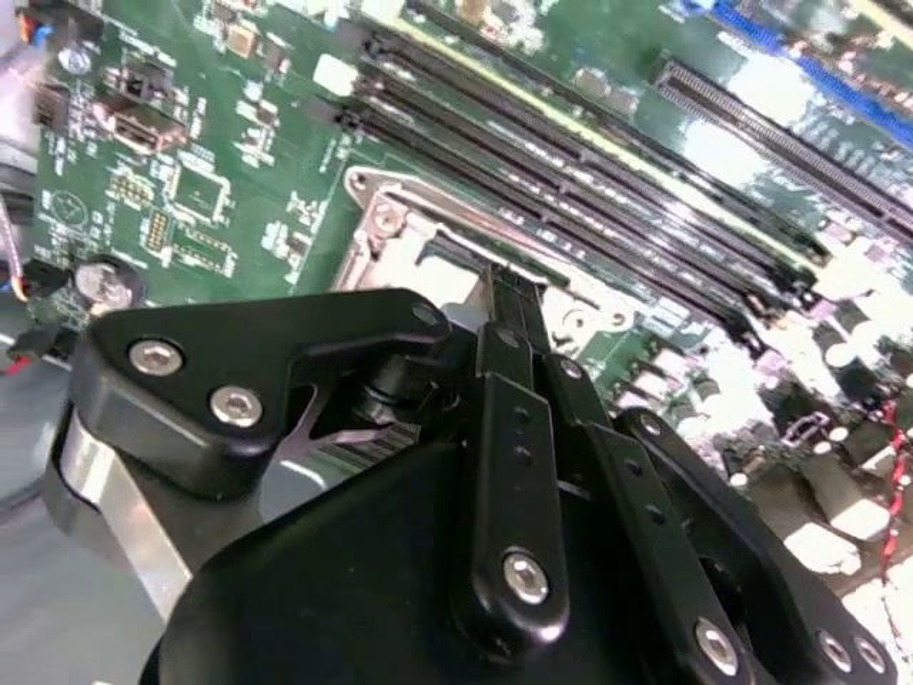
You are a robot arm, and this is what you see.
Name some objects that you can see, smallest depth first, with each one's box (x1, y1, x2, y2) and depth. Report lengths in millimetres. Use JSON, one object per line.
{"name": "red wire", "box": [880, 401, 909, 661], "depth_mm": 168}
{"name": "green circuit board", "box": [34, 0, 913, 391], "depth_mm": 180}

